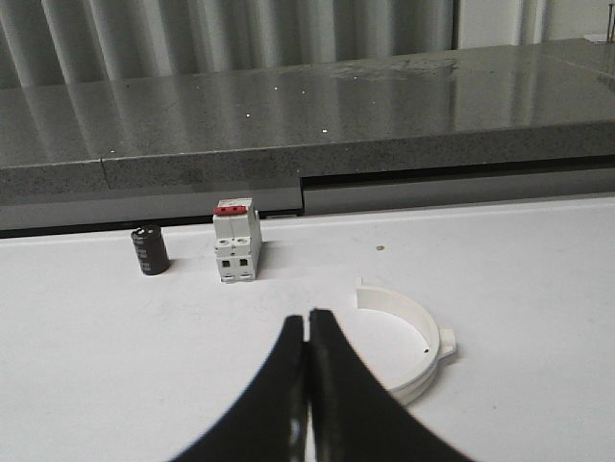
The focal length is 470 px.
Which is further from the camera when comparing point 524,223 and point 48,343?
point 524,223

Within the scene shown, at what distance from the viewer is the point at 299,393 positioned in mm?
79

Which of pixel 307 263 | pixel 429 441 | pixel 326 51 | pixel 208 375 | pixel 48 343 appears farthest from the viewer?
pixel 326 51

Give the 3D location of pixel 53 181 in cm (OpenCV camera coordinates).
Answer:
(-30.1, -4.6, 57.1)

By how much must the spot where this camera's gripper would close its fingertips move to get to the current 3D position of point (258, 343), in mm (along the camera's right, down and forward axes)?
(-42, 71, 279)

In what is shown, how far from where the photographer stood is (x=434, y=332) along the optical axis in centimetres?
36.0

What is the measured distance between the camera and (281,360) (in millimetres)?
89

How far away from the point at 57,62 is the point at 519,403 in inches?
44.78

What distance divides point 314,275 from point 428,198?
7.86 inches

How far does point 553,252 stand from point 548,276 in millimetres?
46

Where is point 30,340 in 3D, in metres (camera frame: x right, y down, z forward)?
(-0.246, 0.108, 0.428)

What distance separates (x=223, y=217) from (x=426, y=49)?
0.769m

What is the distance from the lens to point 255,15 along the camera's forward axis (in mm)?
1008

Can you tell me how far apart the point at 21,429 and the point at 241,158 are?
0.332 meters

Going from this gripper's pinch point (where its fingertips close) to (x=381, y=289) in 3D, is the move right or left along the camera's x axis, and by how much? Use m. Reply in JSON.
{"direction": "right", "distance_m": 0.064}

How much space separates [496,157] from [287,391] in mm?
523

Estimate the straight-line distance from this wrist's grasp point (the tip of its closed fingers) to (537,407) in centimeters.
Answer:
26.3

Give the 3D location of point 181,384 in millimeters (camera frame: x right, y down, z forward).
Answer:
(-94, 125, 362)

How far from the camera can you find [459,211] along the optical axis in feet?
1.869

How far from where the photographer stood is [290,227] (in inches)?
22.58

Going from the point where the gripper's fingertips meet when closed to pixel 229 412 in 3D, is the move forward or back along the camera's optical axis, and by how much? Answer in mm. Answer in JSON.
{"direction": "back", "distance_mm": 43}

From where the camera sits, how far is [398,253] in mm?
499

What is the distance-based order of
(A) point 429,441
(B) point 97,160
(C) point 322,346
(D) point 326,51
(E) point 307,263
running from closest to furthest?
(A) point 429,441, (C) point 322,346, (E) point 307,263, (B) point 97,160, (D) point 326,51

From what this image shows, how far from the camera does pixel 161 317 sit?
439mm

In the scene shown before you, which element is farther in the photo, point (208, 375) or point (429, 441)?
point (208, 375)

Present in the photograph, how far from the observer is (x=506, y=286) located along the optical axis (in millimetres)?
432
